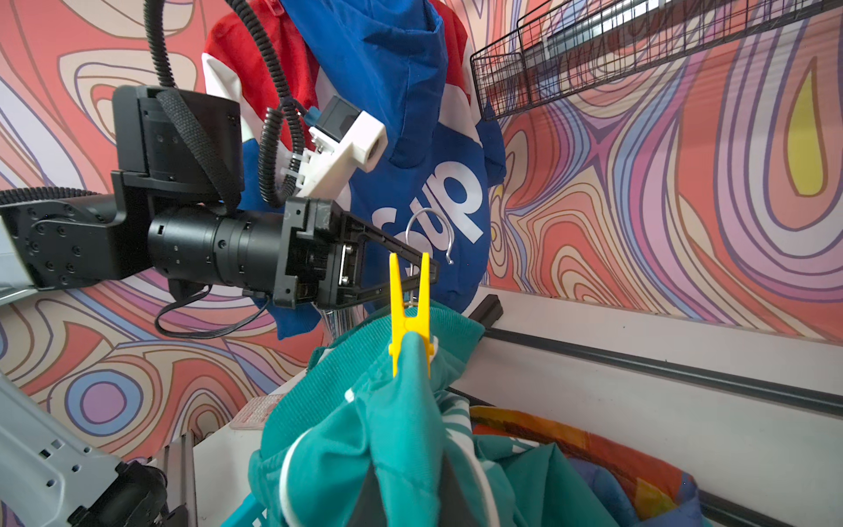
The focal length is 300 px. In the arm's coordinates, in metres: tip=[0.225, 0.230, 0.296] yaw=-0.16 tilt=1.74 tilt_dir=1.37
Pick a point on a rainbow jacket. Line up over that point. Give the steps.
Rainbow jacket: at (570, 437)
Where the gripper would land: below the picture
Gap right in the picture: about 0.093 m
Gap up in the picture: about 0.114 m
Picture right, in the arm's axes = (cos(yaw), sin(yaw)) = (cos(-0.16), sin(-0.16)) = (0.987, -0.159)
Picture up, in the arm's axes = (-sin(yaw), cos(yaw)) = (0.159, 0.987)
Move = gap right * picture right + gap up * picture up = 0.093 * (0.987, -0.159) + 0.114 * (0.159, 0.987) = (0.110, 0.098) m
Target = tip + move = (0.225, 0.230) + (0.110, 0.098) = (0.335, 0.328) m
Distance to move = sqrt(0.110^2 + 0.098^2) = 0.147 m
Lined up already (within 0.02 m)? 0.147 >= 0.02, so no
